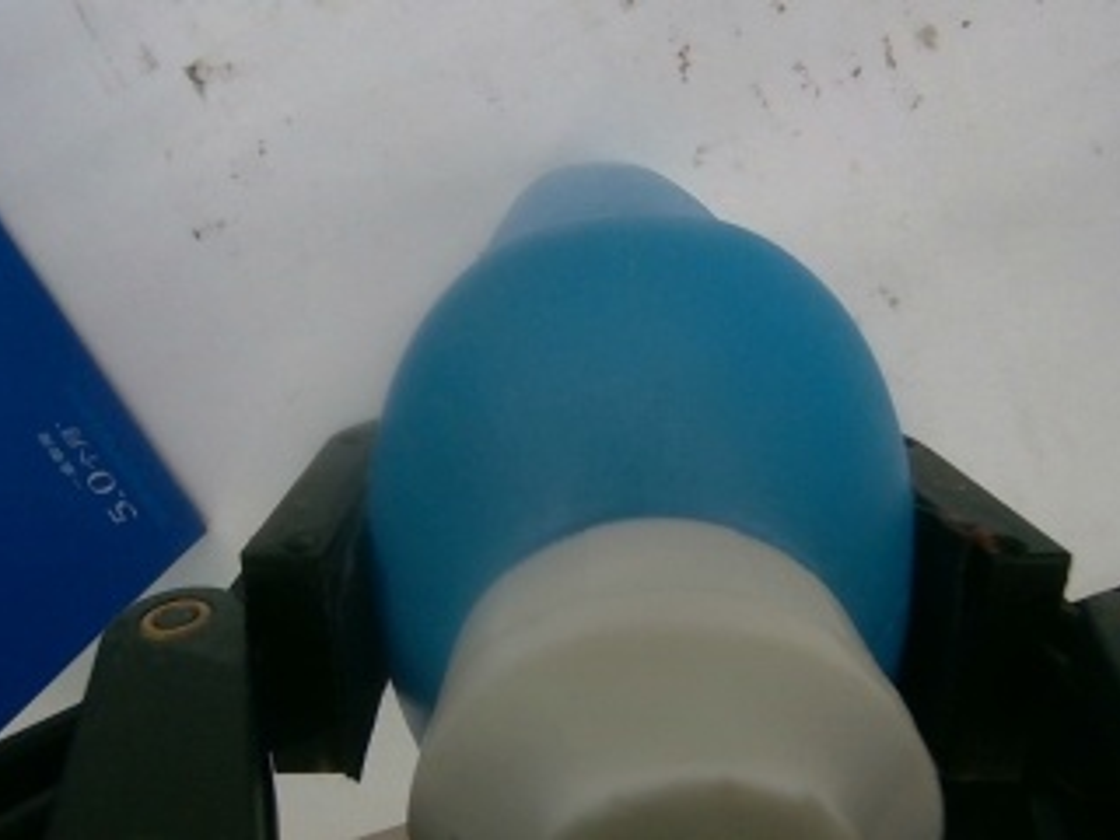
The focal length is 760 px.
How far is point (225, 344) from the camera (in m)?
0.22
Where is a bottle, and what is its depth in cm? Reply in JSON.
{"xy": [642, 498], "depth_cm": 7.1}
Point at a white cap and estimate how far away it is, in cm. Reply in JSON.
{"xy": [715, 638], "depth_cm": 5.4}
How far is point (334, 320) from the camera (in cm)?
21.8
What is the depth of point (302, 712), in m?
0.07
